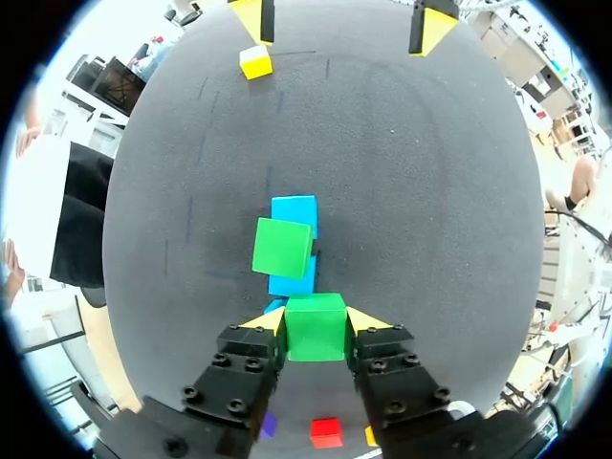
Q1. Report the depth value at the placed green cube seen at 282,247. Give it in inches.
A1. 4.3

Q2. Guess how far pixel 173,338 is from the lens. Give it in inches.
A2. 6.7

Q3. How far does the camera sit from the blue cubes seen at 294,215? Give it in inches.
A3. 5.5

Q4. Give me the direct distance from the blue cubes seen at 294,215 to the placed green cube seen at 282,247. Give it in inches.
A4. 1.4

